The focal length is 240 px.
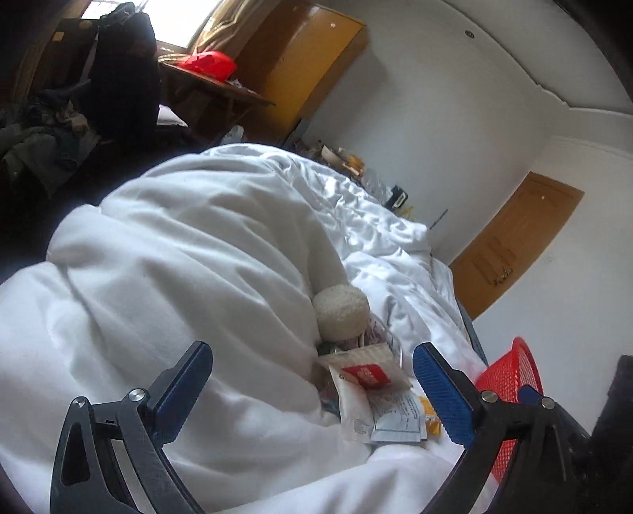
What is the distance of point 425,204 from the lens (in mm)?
2336

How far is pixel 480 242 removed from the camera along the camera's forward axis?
90.10 inches

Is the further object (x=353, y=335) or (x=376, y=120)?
(x=376, y=120)

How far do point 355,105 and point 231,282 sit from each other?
8.428 feet

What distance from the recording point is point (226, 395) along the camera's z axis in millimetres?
112

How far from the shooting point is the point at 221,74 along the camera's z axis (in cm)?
112.9

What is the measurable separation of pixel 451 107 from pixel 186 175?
2.739 m

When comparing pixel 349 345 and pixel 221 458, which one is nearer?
pixel 221 458

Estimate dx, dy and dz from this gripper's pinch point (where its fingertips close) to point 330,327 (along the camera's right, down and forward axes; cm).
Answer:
(1.9, 2.2, 11.7)

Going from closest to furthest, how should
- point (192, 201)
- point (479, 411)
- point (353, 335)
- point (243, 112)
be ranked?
point (479, 411)
point (192, 201)
point (353, 335)
point (243, 112)

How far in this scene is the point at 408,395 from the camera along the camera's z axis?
244 millimetres

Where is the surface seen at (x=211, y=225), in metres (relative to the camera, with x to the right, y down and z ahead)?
(-0.084, -0.039, 0.188)

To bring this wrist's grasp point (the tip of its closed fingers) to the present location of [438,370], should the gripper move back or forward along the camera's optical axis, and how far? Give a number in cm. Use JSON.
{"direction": "back", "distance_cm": 4.7}

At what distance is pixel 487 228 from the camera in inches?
89.22

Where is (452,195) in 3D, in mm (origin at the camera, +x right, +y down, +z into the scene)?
(1528, -843, 2230)

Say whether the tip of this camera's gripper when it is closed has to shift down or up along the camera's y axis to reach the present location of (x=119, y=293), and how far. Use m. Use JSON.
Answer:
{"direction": "up", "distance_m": 0.024}

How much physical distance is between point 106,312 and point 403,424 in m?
0.268

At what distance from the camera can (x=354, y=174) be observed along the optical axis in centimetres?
194.1

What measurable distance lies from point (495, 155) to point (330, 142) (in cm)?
187.7

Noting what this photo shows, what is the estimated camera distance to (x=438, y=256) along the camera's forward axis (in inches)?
103.07

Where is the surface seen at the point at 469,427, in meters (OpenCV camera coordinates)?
(0.051, 0.050, 0.055)

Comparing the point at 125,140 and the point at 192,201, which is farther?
the point at 125,140

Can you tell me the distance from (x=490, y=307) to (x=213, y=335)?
7.571 feet

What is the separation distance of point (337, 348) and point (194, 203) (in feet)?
0.665

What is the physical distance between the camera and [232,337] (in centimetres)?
13.9

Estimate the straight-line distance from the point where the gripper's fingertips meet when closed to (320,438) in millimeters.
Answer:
76

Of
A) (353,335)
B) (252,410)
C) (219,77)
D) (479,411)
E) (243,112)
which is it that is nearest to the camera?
(479,411)
